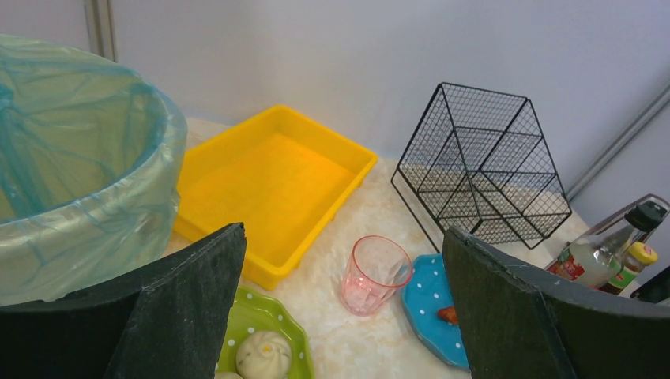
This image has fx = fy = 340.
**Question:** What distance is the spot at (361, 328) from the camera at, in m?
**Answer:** ~0.464 meters

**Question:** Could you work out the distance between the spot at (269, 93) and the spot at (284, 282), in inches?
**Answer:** ~16.4 inches

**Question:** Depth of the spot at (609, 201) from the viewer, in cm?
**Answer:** ~90.4 centimeters

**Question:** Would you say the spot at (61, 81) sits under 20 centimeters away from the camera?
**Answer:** no

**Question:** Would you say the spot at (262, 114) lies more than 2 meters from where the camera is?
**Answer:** no

